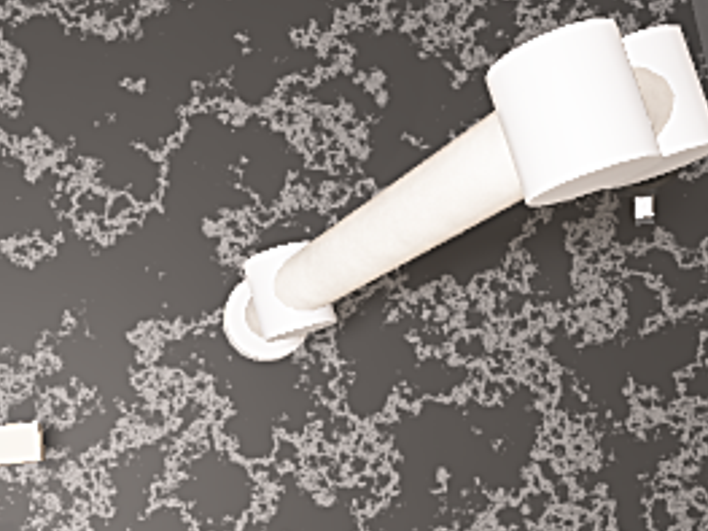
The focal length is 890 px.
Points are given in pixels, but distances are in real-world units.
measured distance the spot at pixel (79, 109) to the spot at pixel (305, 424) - 44 cm
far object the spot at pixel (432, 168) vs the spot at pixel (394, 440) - The spot at pixel (394, 440)
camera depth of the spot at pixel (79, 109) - 99 cm
